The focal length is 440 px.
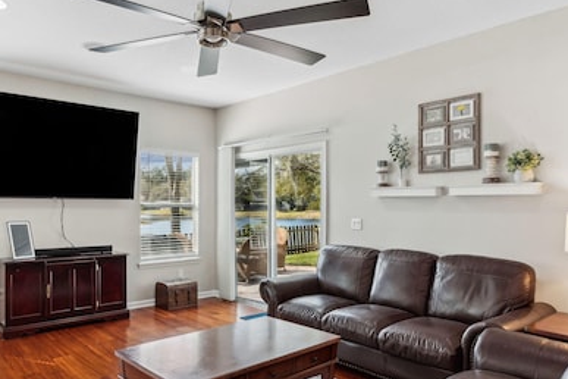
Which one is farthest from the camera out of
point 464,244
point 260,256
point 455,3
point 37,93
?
point 260,256

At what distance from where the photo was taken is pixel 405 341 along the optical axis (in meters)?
3.02

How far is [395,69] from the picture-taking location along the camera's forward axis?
440 cm

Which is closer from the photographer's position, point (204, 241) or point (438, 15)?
point (438, 15)

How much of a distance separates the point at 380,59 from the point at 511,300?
2513 mm

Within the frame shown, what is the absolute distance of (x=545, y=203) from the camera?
3459mm

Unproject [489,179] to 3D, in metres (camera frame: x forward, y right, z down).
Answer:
(3.66, 1.64, -0.07)

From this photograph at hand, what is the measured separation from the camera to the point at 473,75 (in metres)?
3.88

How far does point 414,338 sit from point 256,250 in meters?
3.28

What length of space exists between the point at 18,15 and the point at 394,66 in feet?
10.7

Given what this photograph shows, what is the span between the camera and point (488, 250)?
375 centimetres

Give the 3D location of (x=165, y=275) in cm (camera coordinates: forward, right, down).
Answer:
(590, -162, 117)

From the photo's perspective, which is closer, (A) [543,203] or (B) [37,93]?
(A) [543,203]

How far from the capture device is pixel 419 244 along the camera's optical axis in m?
4.19

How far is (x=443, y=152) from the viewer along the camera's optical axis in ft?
13.2

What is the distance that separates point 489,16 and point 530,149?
1.06 metres

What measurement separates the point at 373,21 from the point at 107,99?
3421 mm

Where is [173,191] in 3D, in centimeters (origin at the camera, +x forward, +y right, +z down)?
(613, -155, 3)

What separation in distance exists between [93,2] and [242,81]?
2.26 m

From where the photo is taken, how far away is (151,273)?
18.9ft

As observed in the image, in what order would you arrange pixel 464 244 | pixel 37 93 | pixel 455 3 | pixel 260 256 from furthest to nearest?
pixel 260 256, pixel 37 93, pixel 464 244, pixel 455 3

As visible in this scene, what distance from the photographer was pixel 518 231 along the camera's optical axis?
11.8ft
